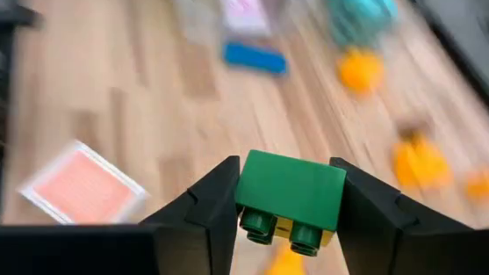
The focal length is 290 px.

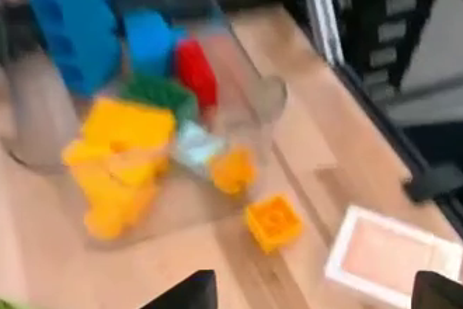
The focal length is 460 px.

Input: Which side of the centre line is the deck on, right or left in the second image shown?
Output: right
